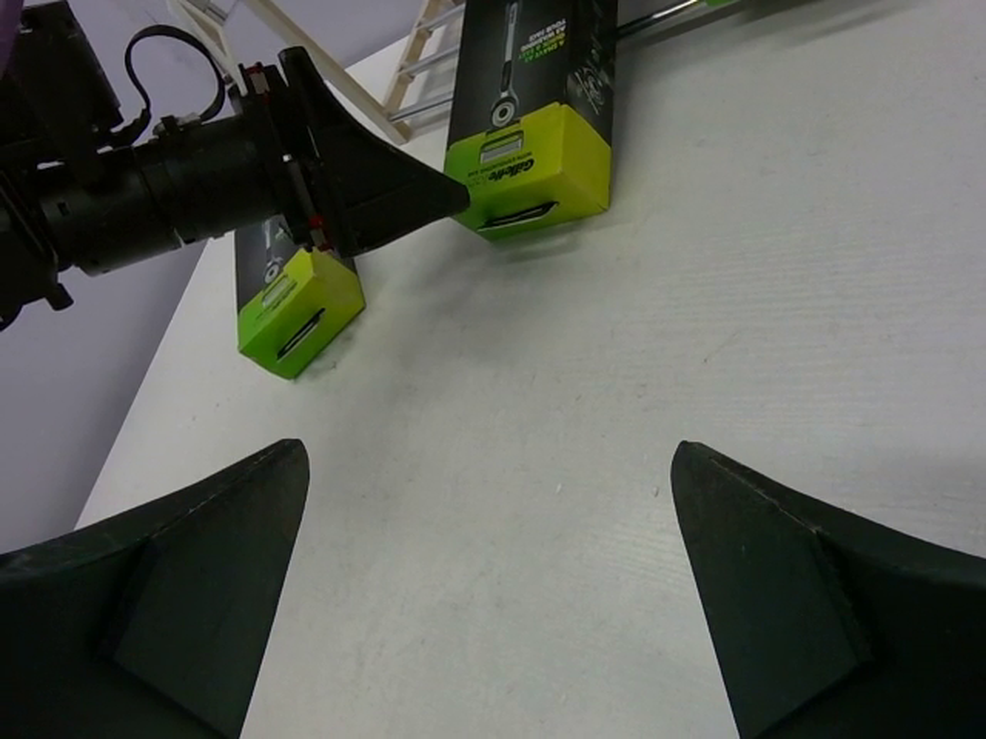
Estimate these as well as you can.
The separation between the fingertips and the black-and-lime box near (532, 103) measures 28.3 centimetres.
